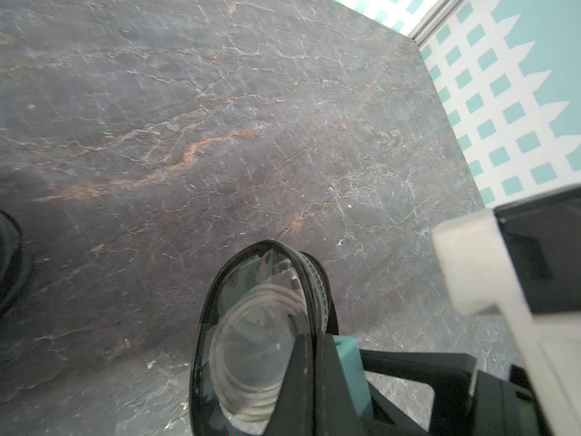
Point x=577, y=407 sits 6 centimeters from the camera.
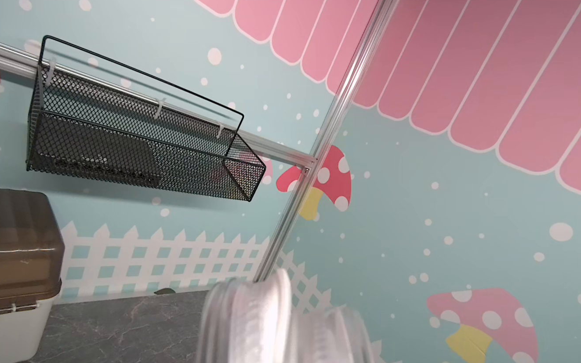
Point x=118, y=85 sits 55 centimeters from the camera.
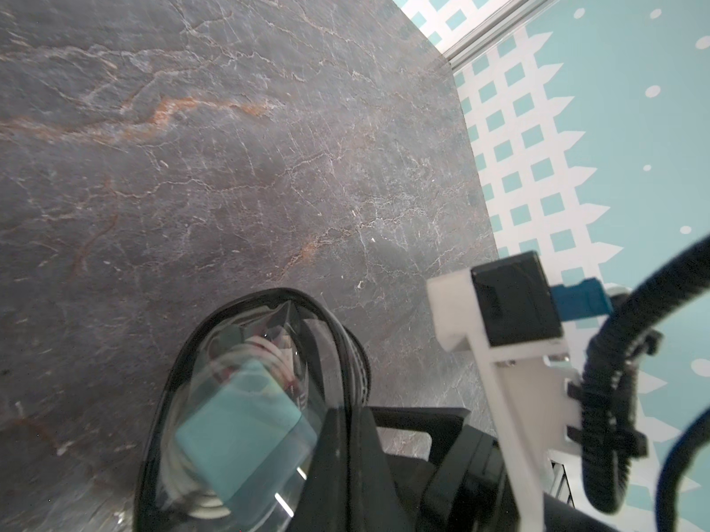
Point x=649, y=162 sits 44 centimeters from the camera.
